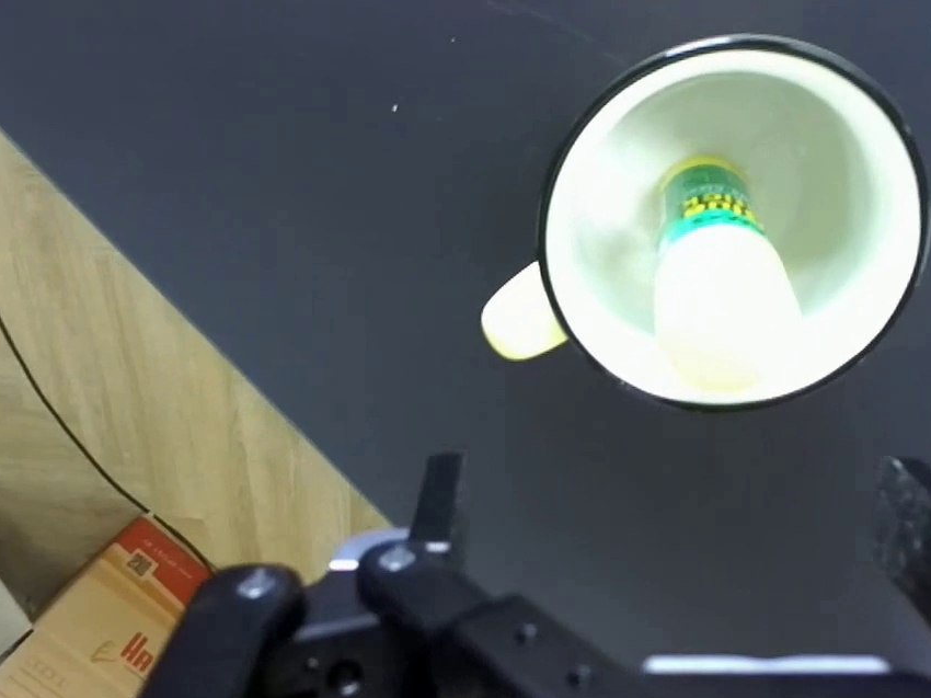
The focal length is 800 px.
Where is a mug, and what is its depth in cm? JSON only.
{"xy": [754, 100], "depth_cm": 18.8}
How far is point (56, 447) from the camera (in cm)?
130.3
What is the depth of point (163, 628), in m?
1.24
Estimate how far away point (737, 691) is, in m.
0.09
